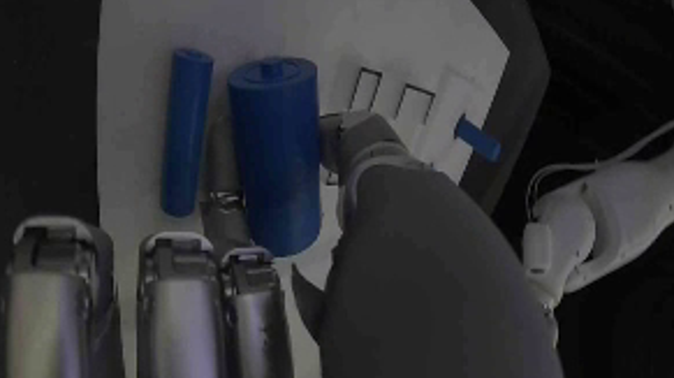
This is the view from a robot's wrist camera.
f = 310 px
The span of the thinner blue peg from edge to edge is 1.5 cm.
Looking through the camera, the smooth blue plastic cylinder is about 11.0 cm away.
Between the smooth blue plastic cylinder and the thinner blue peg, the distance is 3.1 cm.
